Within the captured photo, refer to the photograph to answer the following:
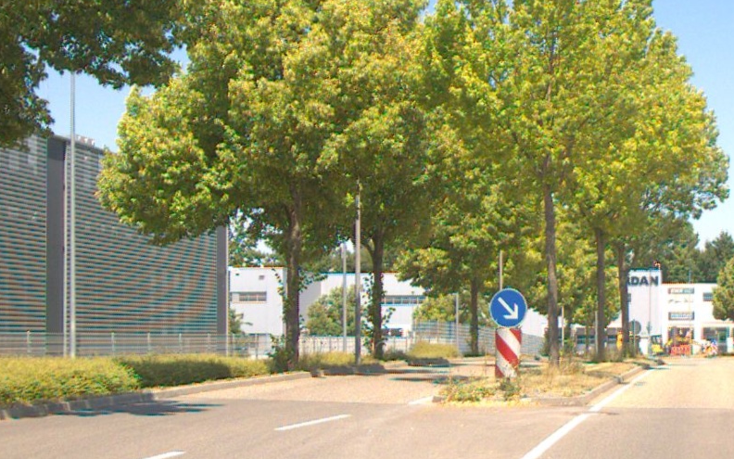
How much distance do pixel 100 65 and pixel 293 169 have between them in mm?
11400

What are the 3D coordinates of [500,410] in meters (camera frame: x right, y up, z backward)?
(1.93, -2.49, -21.48)

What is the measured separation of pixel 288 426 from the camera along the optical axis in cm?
1752

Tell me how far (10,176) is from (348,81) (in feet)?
59.1

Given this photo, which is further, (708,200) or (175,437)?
(708,200)

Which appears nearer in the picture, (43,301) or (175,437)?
(175,437)

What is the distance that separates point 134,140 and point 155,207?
1.47 metres

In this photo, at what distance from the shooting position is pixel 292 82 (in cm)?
3095

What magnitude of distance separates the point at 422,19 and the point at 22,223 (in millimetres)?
17563

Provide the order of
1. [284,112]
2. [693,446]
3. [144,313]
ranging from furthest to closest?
[144,313], [284,112], [693,446]

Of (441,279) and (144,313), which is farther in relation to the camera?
(441,279)

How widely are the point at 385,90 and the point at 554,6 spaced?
284 inches

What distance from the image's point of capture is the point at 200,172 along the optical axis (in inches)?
1311

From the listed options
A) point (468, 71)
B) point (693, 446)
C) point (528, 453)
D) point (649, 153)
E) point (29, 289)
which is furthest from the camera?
point (29, 289)

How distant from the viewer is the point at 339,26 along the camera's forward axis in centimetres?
3181

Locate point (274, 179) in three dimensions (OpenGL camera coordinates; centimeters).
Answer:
(-199, 103, -3301)

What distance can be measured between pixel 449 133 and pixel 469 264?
25.9 meters

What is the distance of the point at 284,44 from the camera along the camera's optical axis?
32.6m

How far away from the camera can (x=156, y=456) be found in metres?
13.8

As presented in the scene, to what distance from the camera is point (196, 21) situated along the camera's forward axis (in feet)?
64.7

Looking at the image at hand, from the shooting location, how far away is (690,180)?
53.1m

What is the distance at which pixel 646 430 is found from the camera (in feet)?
57.1

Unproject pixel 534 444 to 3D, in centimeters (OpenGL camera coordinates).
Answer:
(173, -212, -1537)
